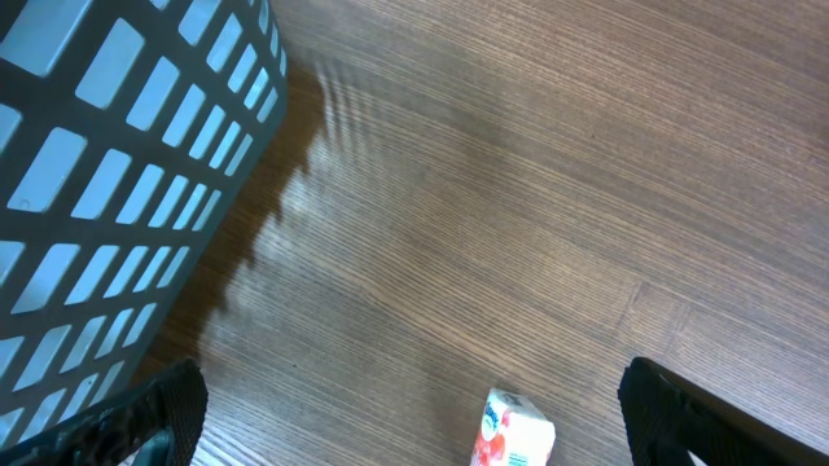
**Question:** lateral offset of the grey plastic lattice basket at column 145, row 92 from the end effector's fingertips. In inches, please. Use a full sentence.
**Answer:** The side offset from the fingertips to the grey plastic lattice basket at column 145, row 92 works out to 3.6 inches to the left.

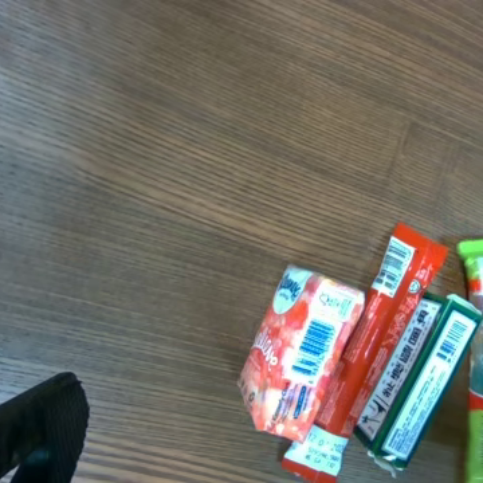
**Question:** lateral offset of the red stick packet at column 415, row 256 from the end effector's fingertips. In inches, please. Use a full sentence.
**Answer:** The side offset from the fingertips to the red stick packet at column 415, row 256 works out to 2.6 inches to the right.

